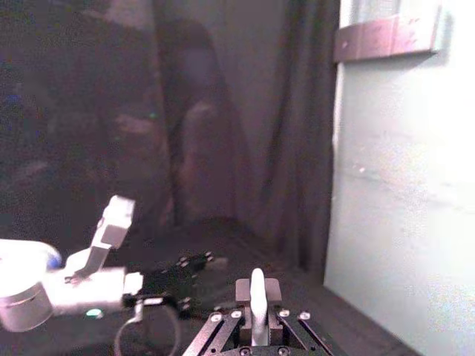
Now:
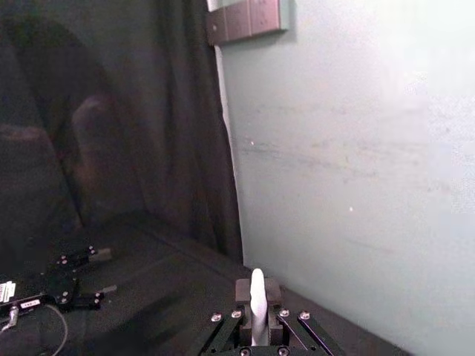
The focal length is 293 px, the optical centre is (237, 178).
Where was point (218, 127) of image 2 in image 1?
[326, 147]
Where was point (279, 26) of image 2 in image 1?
[430, 47]
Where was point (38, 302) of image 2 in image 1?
[159, 301]
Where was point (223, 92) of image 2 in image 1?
[337, 111]
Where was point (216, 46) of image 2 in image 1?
[340, 64]
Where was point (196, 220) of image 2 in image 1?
[282, 239]
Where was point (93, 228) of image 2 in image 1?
[186, 228]
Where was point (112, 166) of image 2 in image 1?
[213, 170]
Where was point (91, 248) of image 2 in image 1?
[208, 255]
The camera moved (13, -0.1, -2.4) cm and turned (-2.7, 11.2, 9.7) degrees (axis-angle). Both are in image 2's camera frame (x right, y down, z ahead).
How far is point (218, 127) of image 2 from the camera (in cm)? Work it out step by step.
Same point in image 1: (326, 147)
Lens distortion: small
Corrected for the turn = (326, 147) rotated by (2.7, -11.2, -9.7) degrees = (260, 125)
Parallax in x = 260 - 218 = 42 px
Pixels from centre = 260 - 237 = 23 px
Depth = (focal length * move right - pixels from centre * move ahead) / parallax = (293 * 13 - 23 * (-2.4)) / 42 = (3809 - (-55.2)) / 42 = 3864.2 / 42 = 92.0 cm
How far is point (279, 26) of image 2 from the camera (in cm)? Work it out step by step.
Same point in image 1: (430, 47)
Lens distortion: small
Corrected for the turn = (430, 47) rotated by (2.7, -11.2, -9.7) degrees = (337, 19)
Parallax in x = 337 - 279 = 58 px
Pixels from centre = 337 - 237 = 100 px
Depth = (focal length * move right - pixels from centre * move ahead) / parallax = (293 * 13 - 100 * (-2.4)) / 58 = (3809 - (-240)) / 58 = 4049 / 58 = 69.8 cm
